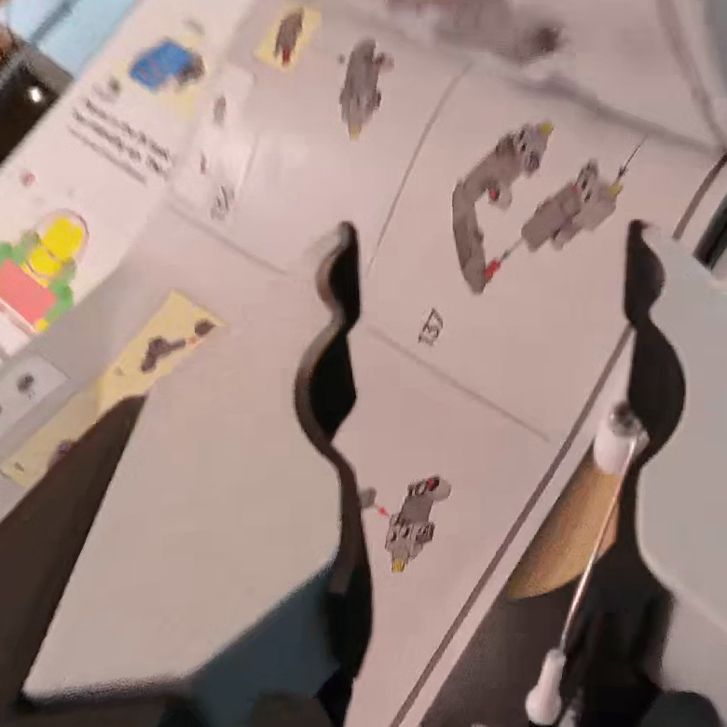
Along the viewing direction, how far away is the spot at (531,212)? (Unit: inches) In camera coordinates, the spot at (531,212) has a depth of 9.0 in.
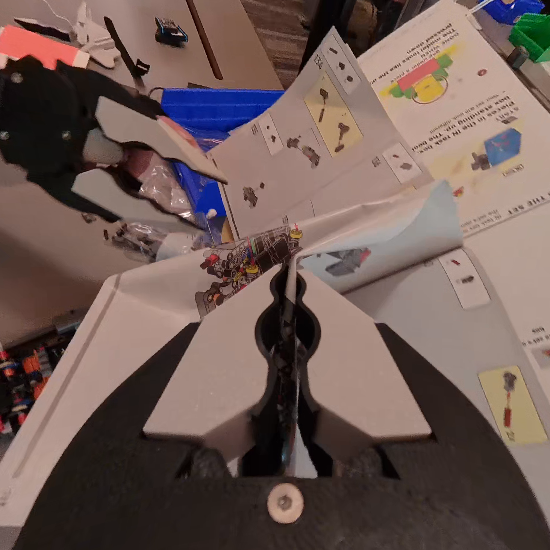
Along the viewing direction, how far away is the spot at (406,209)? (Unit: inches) In camera coordinates, the spot at (406,209) has a depth of 7.5 in.
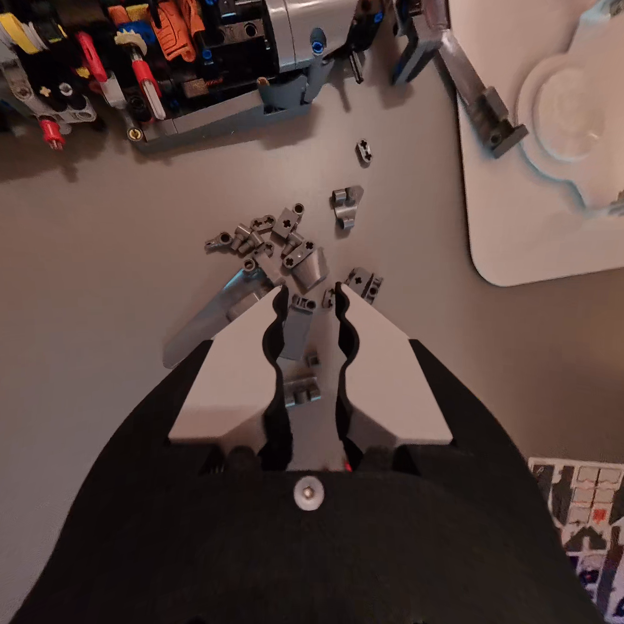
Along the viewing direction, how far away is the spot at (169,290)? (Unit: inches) In camera coordinates, the spot at (169,290) has a depth of 6.1 in.
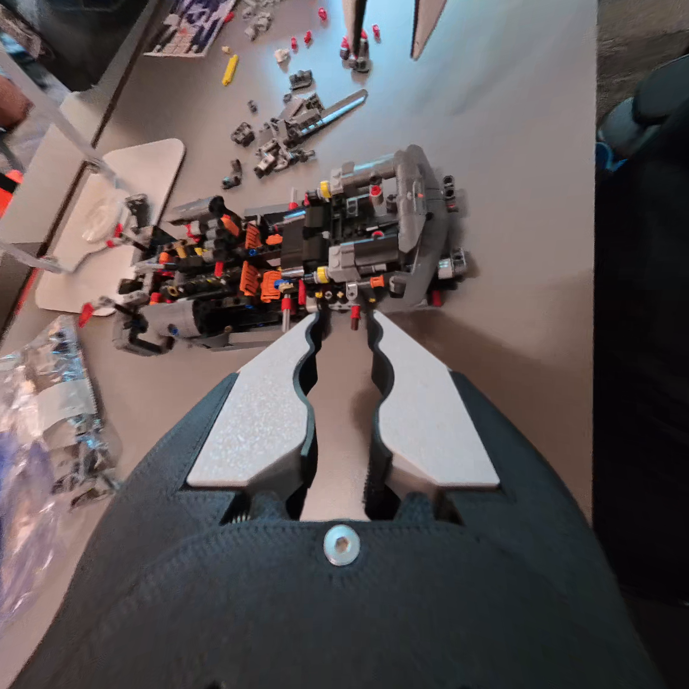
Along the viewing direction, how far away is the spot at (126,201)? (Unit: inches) In camera coordinates, the spot at (126,201) has a depth of 12.3 in.
